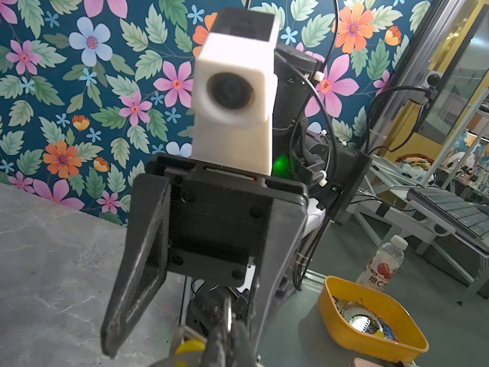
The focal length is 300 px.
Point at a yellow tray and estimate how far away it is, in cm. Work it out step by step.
Pixel: (410, 346)
Opposite edges: (318, 304), (427, 341)
Apparent size = sqrt((427 - 318)^2 + (341 - 304)^2) = 115 px
Physical size: about 25.4 cm
Depth = focal length * physical size / apparent size = 300 * 25.4 / 115 = 66.3 cm
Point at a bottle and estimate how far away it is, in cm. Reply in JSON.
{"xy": [386, 262], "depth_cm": 82.8}
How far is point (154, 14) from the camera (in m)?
0.610
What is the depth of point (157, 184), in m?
0.165
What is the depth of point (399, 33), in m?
0.628
